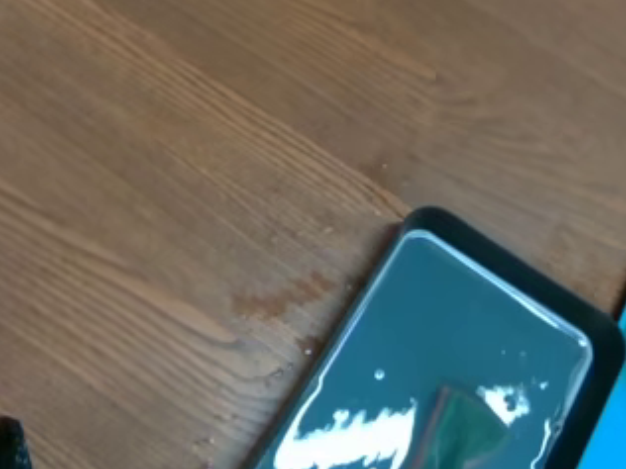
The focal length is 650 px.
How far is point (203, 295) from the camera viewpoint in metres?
0.464

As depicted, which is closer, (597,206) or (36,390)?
(36,390)

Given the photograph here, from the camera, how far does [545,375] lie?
468mm

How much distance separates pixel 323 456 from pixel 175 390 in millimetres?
109

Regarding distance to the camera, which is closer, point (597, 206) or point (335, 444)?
point (335, 444)

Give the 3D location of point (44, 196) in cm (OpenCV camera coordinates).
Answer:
(-19.3, -2.7, 47.2)

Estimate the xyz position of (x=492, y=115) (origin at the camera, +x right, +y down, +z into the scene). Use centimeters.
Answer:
(15.4, -10.2, 54.3)

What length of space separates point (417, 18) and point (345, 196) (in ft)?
0.614

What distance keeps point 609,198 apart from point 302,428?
31.8 centimetres

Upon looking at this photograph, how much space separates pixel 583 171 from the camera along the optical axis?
0.537 metres

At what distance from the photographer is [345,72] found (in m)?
0.538

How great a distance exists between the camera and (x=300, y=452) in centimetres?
43.2

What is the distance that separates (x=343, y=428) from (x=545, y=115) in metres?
0.317

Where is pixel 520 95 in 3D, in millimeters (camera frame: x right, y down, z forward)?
(182, -121, 554)

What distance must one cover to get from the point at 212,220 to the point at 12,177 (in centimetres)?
14.7

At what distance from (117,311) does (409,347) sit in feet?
0.677

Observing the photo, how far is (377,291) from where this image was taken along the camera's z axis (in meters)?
0.473

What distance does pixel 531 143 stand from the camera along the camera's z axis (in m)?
0.539

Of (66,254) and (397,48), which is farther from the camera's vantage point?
(397,48)

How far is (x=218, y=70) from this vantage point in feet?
1.719

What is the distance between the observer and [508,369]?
0.466m
